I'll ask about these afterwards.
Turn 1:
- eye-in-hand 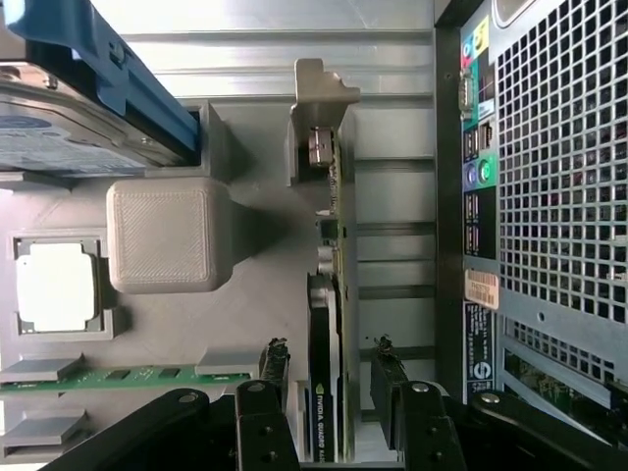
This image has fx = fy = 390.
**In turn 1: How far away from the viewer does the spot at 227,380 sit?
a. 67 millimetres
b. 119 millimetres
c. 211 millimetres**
c. 211 millimetres

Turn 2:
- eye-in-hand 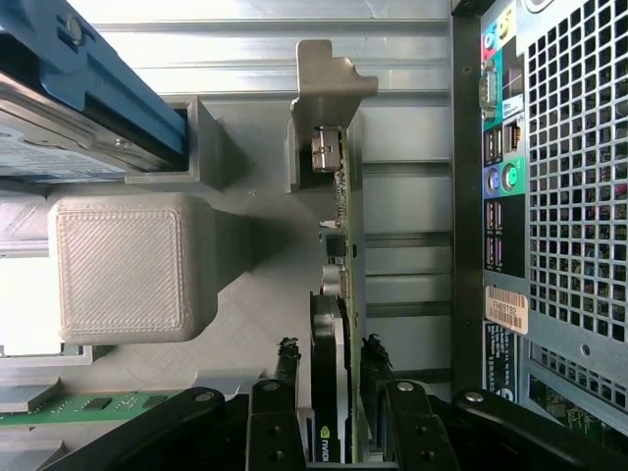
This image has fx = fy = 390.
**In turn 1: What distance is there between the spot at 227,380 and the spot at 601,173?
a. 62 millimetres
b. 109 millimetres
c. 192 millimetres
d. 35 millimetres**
c. 192 millimetres

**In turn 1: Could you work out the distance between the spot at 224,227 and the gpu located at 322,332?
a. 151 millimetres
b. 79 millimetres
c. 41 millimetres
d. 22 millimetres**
b. 79 millimetres

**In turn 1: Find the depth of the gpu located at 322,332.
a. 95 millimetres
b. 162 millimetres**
b. 162 millimetres

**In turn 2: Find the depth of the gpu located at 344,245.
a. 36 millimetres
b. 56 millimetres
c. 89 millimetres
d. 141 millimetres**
d. 141 millimetres

